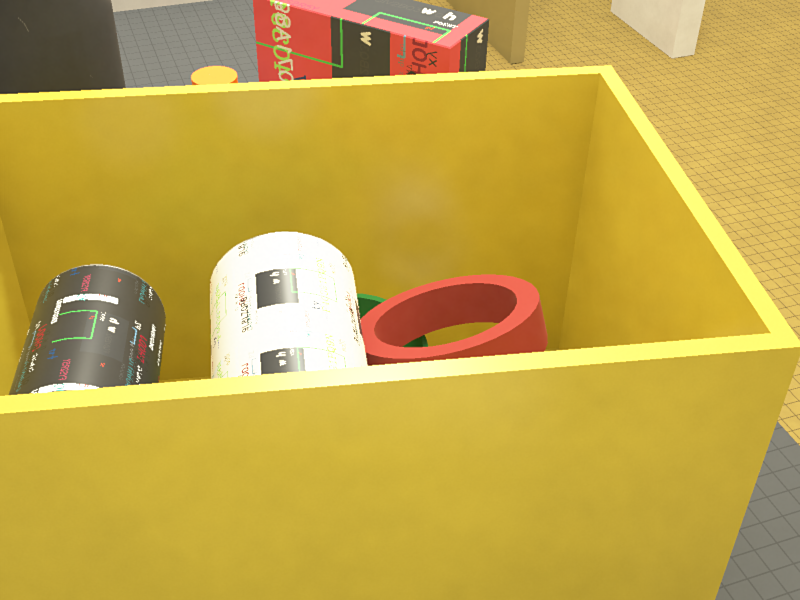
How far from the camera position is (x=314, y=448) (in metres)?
0.408

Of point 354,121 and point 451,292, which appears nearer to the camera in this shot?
point 451,292

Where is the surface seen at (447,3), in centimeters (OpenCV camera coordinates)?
(13.3, -82.8, 283.0)

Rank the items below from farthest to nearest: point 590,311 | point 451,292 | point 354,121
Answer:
point 590,311, point 354,121, point 451,292

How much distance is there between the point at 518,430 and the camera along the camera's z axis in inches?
16.46

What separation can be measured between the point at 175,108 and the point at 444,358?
22.6cm

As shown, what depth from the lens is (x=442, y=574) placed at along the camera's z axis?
47.2 cm

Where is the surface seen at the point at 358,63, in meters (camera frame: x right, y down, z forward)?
(-0.028, -0.159, 0.683)

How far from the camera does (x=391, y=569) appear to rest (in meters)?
0.464

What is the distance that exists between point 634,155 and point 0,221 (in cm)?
37.3

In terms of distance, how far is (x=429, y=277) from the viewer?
0.681m

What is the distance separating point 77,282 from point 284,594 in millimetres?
183

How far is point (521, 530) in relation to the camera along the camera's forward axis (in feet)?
1.508

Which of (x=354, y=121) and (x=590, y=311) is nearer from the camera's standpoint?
(x=354, y=121)

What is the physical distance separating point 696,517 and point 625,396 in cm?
9.6

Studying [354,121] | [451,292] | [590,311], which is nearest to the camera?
[451,292]

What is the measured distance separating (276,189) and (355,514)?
0.252 m

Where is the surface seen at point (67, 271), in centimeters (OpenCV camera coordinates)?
(-16.9, -1.4, 51.5)

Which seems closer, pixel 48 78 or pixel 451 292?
pixel 451 292

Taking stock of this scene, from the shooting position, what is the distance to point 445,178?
63.4 cm

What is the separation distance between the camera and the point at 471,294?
56.0 centimetres

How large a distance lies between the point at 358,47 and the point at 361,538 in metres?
0.357

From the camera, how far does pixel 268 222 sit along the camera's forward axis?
0.636m
